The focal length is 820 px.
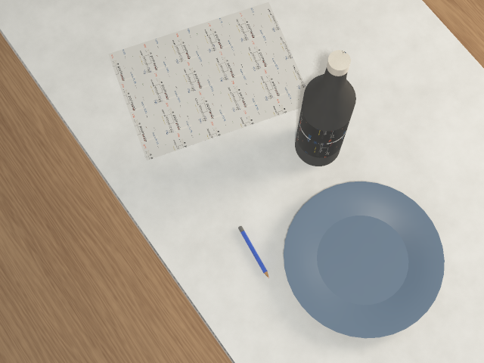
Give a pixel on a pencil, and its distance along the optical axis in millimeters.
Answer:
(253, 251), 1296 millimeters

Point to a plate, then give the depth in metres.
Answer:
(364, 259), 1.295 metres

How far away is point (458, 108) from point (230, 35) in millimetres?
410

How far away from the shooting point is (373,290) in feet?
4.196

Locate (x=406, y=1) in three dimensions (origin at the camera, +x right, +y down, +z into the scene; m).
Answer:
(0.292, -0.320, 1.455)

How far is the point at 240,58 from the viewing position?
4.642 ft

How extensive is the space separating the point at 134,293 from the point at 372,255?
85.9 centimetres

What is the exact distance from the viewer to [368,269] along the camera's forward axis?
1.290 m

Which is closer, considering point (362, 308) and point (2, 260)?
point (362, 308)

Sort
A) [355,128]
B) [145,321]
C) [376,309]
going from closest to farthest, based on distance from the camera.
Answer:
[376,309]
[355,128]
[145,321]

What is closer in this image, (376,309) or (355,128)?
(376,309)

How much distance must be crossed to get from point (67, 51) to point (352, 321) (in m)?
0.664

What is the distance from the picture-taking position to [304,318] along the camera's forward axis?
1.268m

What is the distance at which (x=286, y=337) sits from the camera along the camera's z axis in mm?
1258

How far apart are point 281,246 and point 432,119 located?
339 millimetres

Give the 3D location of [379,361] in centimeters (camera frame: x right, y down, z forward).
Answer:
(20.9, 27.3, 124.7)

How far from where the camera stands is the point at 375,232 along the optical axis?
1.310 meters

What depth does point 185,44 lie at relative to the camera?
1423 mm

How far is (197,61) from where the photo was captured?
1412 millimetres
